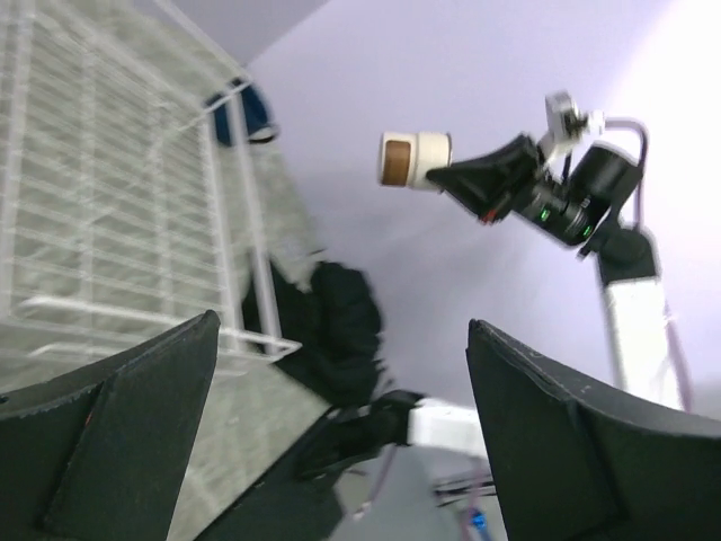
> What is the depth value of point 128,18, in cm? Roughly is fine. Say it as you would aloud.
Sixty-six centimetres
> Determine whether point 125,138 is positioned farther from the camera than point 679,335. Reply YES or NO.
NO
> How far does the camera sit from point 686,247, in cm? Roughly is fine. Say it as you would aloud.
Seventy-three centimetres
> How far does point 397,287 lie from the point of view of this shot, in cm? Roughly is fine. Say it as you would aloud.
Ninety-two centimetres
